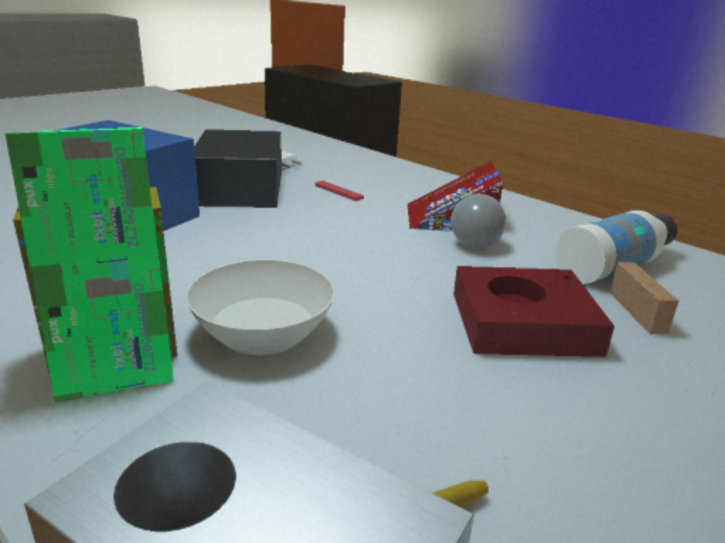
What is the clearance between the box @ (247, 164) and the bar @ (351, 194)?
~4.0 centimetres.
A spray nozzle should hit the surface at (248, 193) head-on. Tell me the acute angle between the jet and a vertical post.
~90 degrees.
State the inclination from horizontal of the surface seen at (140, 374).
~78 degrees.
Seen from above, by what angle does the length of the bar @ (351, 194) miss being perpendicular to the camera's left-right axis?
~48 degrees.
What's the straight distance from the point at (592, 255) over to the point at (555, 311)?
~10.3 centimetres.
